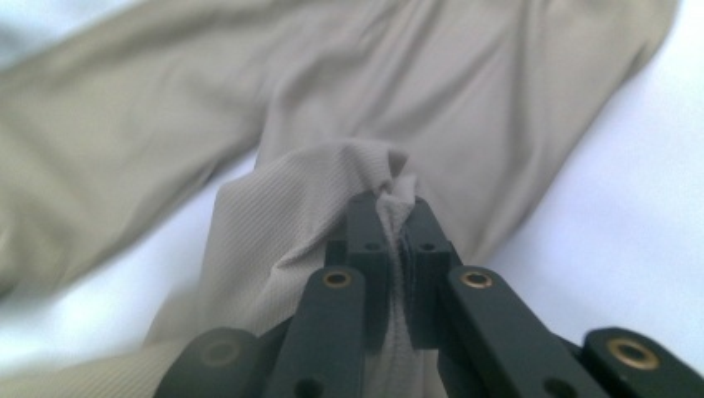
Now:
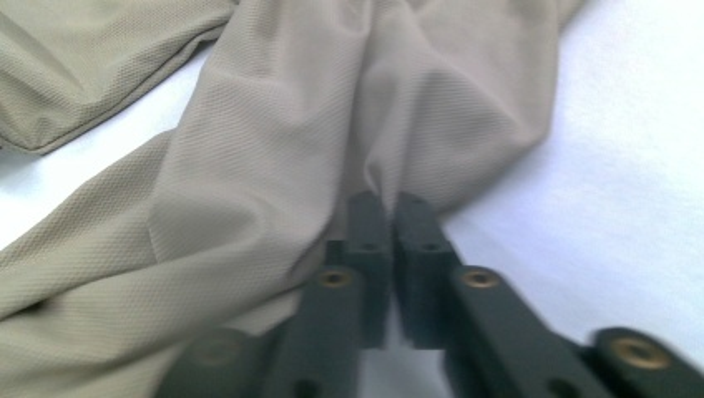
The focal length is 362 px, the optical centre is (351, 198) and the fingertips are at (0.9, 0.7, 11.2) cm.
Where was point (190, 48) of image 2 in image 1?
[209, 172]
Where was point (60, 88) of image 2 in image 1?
[84, 223]
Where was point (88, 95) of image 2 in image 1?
[111, 225]
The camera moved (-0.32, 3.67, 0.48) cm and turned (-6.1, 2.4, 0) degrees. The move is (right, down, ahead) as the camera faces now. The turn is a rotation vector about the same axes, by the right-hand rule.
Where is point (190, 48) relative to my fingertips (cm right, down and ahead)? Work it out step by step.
In image 1: (209, 172)
Lens distortion: small
Corrected for the turn = (209, 172) rotated by (6.1, -2.4, 0) degrees = (189, 132)
Disparity in y = 132 - 48 = 84 px
Pixels from centre = 132 - 198 = -66 px
Depth = (focal length * move down - pixels from centre * move ahead) / disparity = (362 * 3.67 - (-66) * 0.48) / 84 = (1328.54 - (-31.68)) / 84 = 1360.22 / 84 = 16.2 cm
Right of the camera = (x - centre x) * depth / focal length = (190 - 351) * 16.2 / 362 = -7.2 cm
Down from the camera = (y - centre y) * depth / focal length = (48 - 198) * 16.2 / 362 = -6.7 cm
Offset = (right, down, depth) - fingertips = (-7.2, -6.7, 16.2) - (0.9, 0.7, 11.2) = (-8.1, -7.4, 5.0) cm
Would closing now pinch that exact spot? no
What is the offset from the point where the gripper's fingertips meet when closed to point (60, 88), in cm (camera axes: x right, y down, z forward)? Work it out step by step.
In image 1: (84, 223)
Lens distortion: small
Corrected for the turn = (84, 223) rotated by (6.1, -2.4, 0) degrees = (60, 185)
Disparity in y = 185 - 88 = 97 px
Pixels from centre = 185 - 198 = -13 px
Depth = (focal length * move down - pixels from centre * move ahead) / disparity = (362 * 3.67 - (-13) * 0.48) / 97 = (1328.54 - (-6.24)) / 97 = 1334.78 / 97 = 13.8 cm
Right of the camera = (x - centre x) * depth / focal length = (60 - 351) * 13.8 / 362 = -11.1 cm
Down from the camera = (y - centre y) * depth / focal length = (88 - 198) * 13.8 / 362 = -4.2 cm
Offset = (right, down, depth) - fingertips = (-11.1, -4.2, 13.8) - (0.9, 0.7, 11.2) = (-12.0, -4.9, 2.6) cm
Would closing now pinch that exact spot? no
